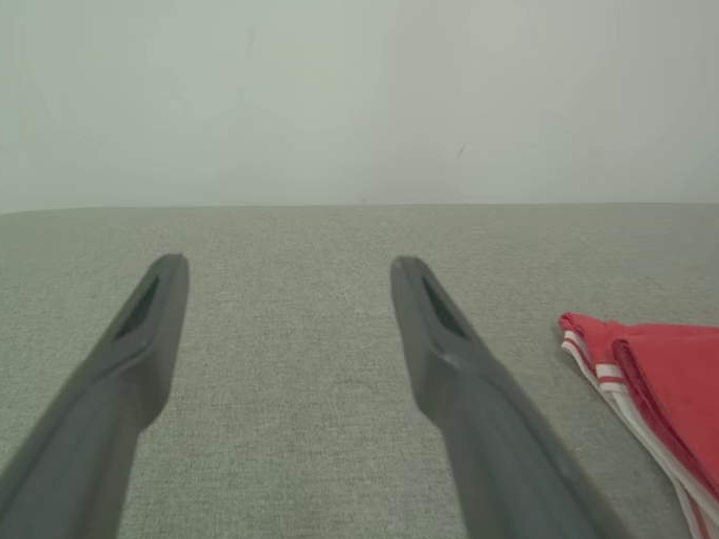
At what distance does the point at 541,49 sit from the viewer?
0.62 m

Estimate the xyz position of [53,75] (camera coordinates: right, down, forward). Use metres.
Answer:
(-0.356, -0.227, 0.527)

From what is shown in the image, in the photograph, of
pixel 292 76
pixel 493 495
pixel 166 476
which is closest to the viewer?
pixel 493 495

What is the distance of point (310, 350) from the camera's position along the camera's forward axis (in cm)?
29.5

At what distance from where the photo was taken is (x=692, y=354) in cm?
28.2

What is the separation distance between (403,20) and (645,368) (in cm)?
45.7

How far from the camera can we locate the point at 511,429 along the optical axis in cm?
7.8

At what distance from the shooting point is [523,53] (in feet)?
2.04

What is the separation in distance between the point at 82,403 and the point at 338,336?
0.24 meters

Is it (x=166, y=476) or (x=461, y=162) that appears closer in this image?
(x=166, y=476)

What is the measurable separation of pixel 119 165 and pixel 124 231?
23.6cm

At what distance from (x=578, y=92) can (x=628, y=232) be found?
10.79 inches

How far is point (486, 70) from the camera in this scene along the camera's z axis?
0.62 m

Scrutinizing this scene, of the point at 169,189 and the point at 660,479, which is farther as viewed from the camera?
the point at 169,189

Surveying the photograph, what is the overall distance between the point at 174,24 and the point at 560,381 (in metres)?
0.51

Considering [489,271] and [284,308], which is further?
[489,271]

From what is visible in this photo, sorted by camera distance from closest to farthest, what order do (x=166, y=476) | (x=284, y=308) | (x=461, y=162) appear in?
1. (x=166, y=476)
2. (x=284, y=308)
3. (x=461, y=162)

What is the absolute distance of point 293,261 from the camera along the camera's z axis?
1.230ft

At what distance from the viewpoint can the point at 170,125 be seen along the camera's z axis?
0.58 m

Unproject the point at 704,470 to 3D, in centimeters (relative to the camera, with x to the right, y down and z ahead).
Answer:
(13.9, 8.1, 23.7)

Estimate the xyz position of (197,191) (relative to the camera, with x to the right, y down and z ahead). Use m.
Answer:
(-0.210, -0.102, 0.633)

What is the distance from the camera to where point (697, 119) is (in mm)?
710

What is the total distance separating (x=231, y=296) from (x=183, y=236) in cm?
10.4
